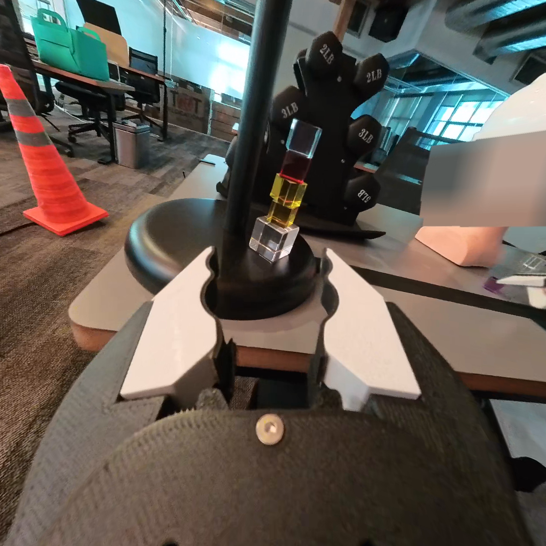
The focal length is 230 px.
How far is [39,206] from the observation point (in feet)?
4.11

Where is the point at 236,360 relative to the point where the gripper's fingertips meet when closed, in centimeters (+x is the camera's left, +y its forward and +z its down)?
(3.4, 5.9, 9.6)

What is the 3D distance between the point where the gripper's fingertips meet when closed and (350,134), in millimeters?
388

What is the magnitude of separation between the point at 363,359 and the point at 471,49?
21.255 ft

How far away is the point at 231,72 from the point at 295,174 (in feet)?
21.07

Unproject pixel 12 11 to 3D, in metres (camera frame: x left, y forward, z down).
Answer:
(1.679, 1.474, -1.681)

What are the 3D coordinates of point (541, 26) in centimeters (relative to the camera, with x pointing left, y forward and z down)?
(-360.9, 308.5, -332.2)

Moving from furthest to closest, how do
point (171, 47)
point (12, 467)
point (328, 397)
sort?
1. point (171, 47)
2. point (12, 467)
3. point (328, 397)

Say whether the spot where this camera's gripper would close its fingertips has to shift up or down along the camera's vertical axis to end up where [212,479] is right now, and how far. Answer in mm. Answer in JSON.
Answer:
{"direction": "down", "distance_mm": 54}

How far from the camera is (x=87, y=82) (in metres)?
1.89

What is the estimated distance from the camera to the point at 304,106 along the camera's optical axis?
0.39 m

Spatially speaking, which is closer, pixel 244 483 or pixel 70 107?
pixel 244 483

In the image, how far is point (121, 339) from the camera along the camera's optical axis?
7.5 centimetres

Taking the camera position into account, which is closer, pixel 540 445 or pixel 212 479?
pixel 212 479

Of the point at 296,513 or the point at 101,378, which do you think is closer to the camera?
the point at 296,513

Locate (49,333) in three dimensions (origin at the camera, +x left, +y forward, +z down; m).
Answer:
(0.820, 0.840, 0.223)

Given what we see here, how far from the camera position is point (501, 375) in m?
0.27

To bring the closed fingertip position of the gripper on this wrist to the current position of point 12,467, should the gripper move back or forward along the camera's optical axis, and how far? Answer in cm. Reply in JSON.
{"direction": "forward", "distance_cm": 41.1}

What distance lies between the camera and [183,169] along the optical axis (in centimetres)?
291.0

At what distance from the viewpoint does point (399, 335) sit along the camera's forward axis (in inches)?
3.04

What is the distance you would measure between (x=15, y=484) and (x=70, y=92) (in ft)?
10.78

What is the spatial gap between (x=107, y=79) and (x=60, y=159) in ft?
5.04

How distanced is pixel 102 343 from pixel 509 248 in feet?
4.49

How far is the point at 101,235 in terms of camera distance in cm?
138.4

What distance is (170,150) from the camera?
136.74 inches

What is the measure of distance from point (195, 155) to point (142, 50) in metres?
2.88

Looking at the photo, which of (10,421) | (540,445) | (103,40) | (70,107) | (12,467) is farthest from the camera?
(70,107)
